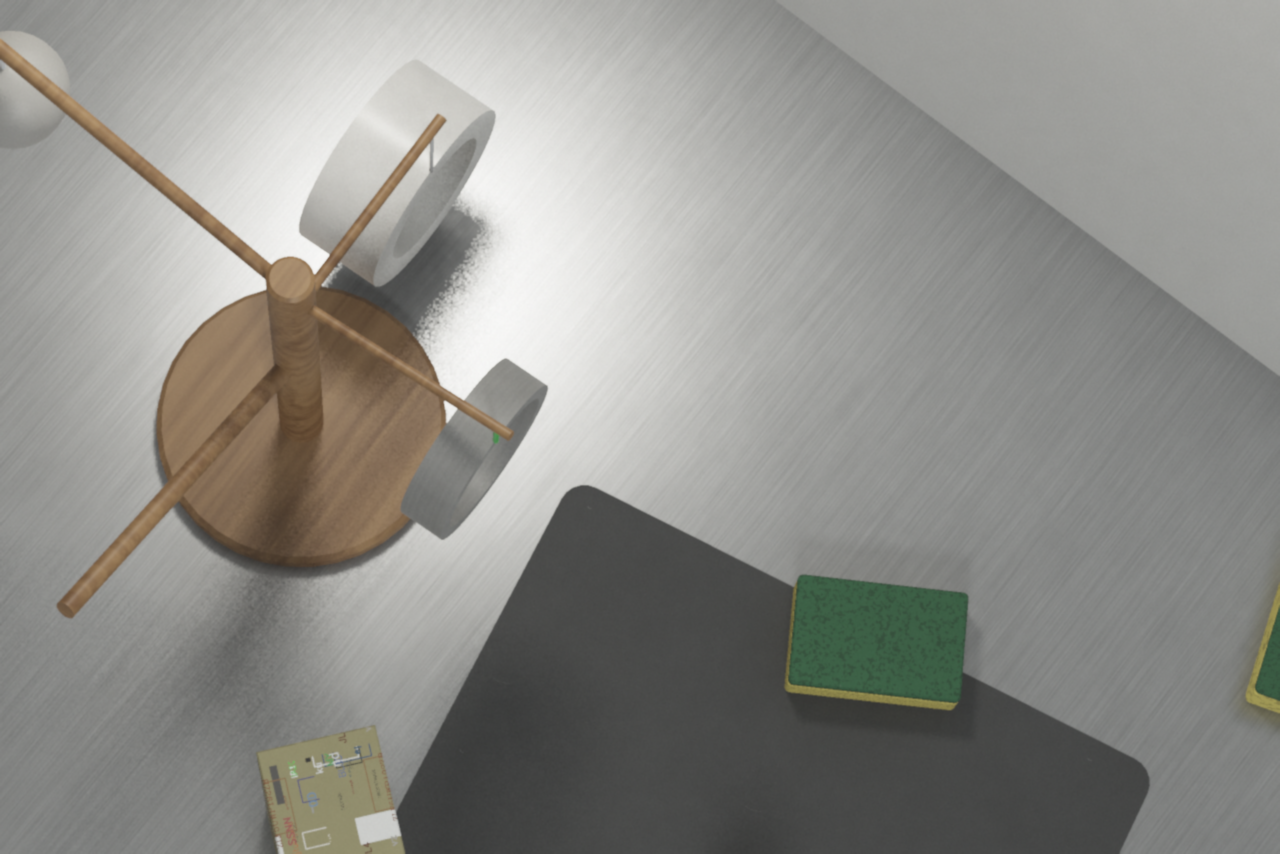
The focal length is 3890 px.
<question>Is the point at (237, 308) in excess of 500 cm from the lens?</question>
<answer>Nope.</answer>
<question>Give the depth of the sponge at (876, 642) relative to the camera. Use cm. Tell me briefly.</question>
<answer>About 207 cm from the camera.</answer>
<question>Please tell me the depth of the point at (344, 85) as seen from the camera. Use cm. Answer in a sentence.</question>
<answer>I'd say 216 cm.</answer>
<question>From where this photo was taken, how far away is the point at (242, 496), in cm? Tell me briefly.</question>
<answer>Roughly 208 cm.</answer>
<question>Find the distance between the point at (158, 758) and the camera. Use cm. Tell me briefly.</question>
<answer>About 205 cm.</answer>
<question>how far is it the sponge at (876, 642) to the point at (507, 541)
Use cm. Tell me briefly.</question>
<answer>Around 21 cm, point to point.</answer>
